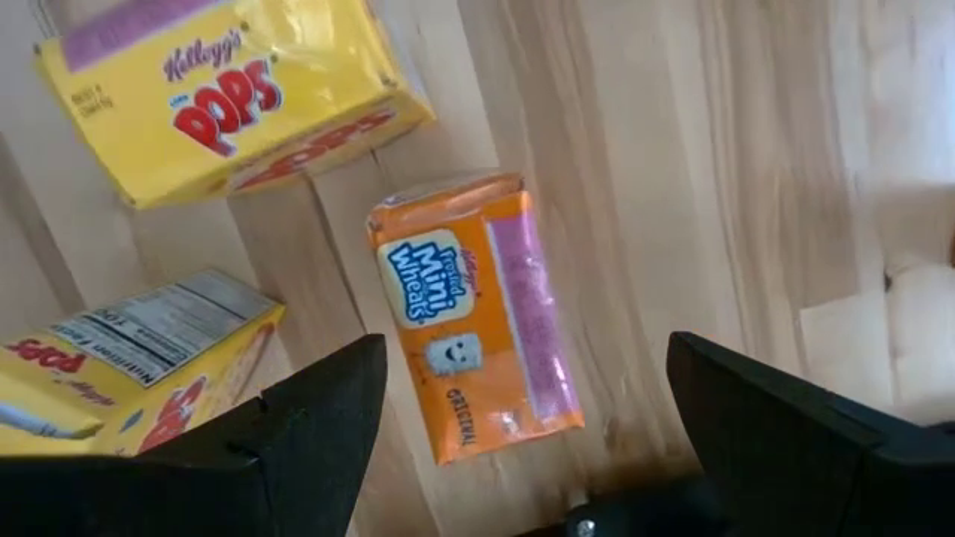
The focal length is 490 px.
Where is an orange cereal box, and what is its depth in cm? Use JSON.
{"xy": [452, 233], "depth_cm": 11.5}
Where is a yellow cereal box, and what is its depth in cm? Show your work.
Position in the image: (220, 94)
Opposite edges: (72, 116), (394, 60)
Span in the image = sqrt((394 - 72)^2 + (116 - 60)^2) = 327 px
Actual span: about 7.1 cm
Depth = focal length * actual span / span in the image = 490 * 7.1 / 327 = 10.6 cm
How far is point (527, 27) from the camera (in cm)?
22.0
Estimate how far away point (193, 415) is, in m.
0.191
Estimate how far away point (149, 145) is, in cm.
10.7
